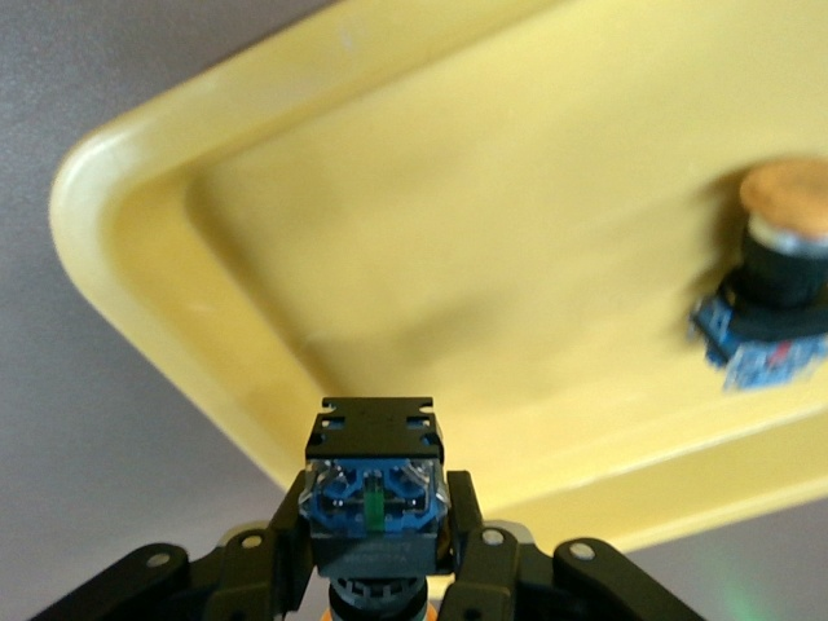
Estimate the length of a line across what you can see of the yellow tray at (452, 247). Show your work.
Actual span ~ 20.5 cm
Opposite edges: (69, 274), (703, 274)
Span in pixels = 703 - 69 = 634 px
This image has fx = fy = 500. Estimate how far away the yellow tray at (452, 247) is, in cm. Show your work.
Distance from the camera = focal length * actual span / span in pixels = 500 * 20.5 / 634 = 16.2 cm
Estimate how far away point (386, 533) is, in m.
0.12
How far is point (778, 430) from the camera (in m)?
0.24
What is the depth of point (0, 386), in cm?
18.9
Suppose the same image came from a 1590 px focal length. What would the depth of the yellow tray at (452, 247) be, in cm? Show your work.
Distance from the camera = focal length * actual span / span in pixels = 1590 * 20.5 / 634 = 51.4 cm
